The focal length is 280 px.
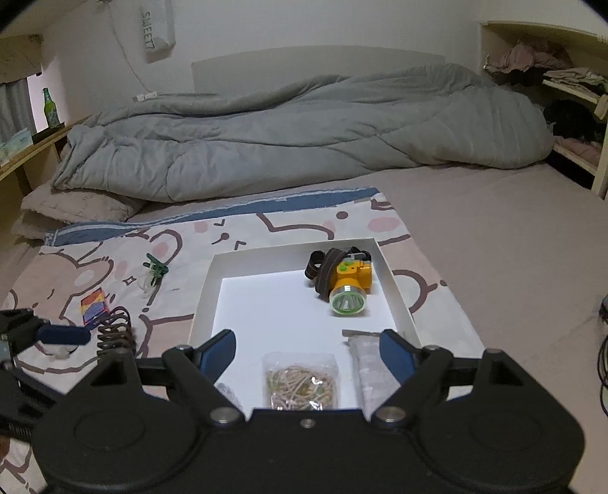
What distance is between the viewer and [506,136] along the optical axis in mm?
736

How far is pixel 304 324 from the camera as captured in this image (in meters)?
0.386

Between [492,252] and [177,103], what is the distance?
106.0cm

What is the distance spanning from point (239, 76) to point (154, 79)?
406 mm

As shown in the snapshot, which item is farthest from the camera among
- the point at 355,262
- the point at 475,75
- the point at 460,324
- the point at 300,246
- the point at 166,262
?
the point at 475,75

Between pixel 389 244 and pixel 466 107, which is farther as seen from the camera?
pixel 466 107

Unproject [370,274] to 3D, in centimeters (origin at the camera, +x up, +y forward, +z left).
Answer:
(-1.5, 39.8, -8.6)

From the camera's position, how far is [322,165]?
0.733m

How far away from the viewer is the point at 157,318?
0.407 m

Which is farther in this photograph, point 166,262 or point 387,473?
point 166,262

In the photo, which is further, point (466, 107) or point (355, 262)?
point (466, 107)

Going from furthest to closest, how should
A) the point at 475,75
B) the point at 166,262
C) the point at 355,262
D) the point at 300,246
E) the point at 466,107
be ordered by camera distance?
the point at 475,75, the point at 466,107, the point at 166,262, the point at 300,246, the point at 355,262

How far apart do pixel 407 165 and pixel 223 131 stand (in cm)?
56.9

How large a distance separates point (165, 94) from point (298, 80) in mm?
537

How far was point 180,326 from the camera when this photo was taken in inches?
15.50

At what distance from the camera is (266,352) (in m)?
0.355

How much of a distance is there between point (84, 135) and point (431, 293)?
39.00 inches

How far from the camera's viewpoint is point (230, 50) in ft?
2.985

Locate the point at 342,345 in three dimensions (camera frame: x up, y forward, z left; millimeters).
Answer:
(-106, 353, -42)

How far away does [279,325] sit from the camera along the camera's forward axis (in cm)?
39.0

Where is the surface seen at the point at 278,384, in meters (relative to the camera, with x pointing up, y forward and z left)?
(-0.129, 0.282, 0.033)

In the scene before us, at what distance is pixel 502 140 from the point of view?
2.417ft

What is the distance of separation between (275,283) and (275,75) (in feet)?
3.253
